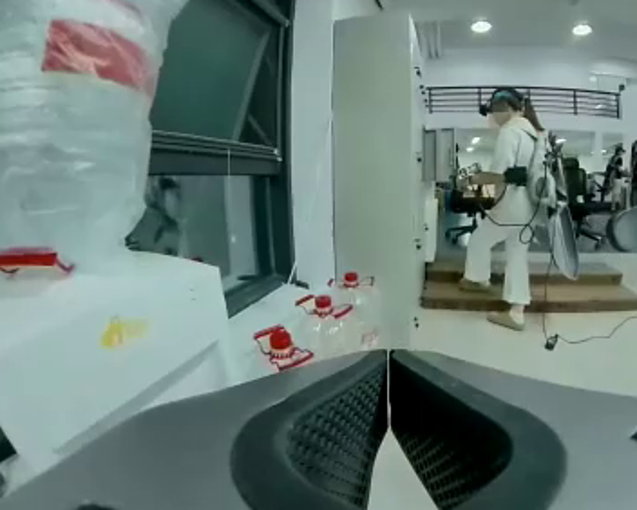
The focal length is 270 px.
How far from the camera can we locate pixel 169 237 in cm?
124.9

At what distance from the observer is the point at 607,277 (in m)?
1.635

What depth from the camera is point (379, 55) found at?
118.4 centimetres

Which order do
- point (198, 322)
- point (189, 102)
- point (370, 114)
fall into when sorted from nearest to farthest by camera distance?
point (198, 322), point (189, 102), point (370, 114)

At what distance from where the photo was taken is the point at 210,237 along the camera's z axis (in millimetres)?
1503

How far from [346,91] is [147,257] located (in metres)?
1.336

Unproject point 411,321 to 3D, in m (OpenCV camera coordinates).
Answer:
(0.521, 0.391, 1.499)

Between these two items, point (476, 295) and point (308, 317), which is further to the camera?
point (476, 295)

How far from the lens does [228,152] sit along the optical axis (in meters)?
1.177

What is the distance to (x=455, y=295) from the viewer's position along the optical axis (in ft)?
6.685

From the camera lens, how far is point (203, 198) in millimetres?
1386

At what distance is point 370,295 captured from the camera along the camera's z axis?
4.477 feet

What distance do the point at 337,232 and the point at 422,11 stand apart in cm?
260.7

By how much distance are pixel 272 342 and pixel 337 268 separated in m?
0.798

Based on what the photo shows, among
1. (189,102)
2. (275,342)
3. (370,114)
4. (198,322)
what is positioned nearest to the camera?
(198,322)

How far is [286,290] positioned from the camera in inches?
64.00

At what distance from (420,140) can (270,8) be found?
1.157 metres

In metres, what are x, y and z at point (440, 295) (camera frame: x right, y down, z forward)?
(0.984, 0.355, 2.088)

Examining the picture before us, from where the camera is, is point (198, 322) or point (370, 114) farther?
point (370, 114)

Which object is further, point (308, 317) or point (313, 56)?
point (313, 56)

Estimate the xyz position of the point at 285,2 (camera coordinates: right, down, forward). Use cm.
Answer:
(-29.4, -152.9, 130.9)

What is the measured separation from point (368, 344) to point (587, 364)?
4.204 ft

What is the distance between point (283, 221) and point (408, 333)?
979 millimetres
